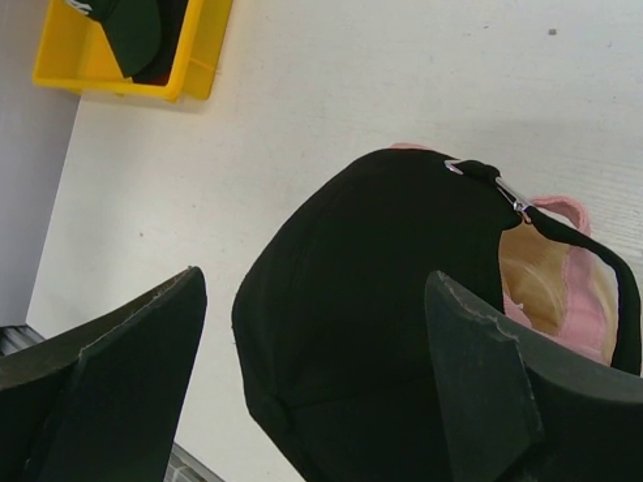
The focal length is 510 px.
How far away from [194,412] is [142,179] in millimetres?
313

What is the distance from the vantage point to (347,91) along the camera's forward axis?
0.499m

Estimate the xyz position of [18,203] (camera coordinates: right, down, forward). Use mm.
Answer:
(-494, -61, 839)

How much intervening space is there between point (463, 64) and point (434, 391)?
0.336 meters

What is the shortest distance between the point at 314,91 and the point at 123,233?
35.2cm

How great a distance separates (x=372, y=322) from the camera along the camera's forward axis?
0.598 feet

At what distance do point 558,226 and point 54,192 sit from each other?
0.873 metres

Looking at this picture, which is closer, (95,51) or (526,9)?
(526,9)

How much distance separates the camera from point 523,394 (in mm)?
73

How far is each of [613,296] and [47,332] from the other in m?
0.817

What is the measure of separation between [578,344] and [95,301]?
0.680 meters

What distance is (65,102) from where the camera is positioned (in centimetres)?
85.0

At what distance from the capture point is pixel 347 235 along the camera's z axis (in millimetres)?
201

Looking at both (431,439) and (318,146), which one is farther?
(318,146)

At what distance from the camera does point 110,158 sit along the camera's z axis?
0.747 meters

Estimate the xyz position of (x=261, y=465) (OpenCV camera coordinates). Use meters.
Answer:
(-0.060, 0.224, 0.516)

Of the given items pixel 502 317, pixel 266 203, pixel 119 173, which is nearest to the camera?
pixel 502 317

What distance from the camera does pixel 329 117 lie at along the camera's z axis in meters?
0.510

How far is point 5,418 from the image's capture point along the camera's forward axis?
0.062 meters

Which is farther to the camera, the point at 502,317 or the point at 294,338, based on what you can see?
the point at 294,338

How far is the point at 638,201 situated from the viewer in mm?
341

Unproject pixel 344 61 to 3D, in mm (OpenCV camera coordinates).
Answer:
(24, -180, 505)

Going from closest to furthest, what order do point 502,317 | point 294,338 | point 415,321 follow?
1. point 502,317
2. point 415,321
3. point 294,338
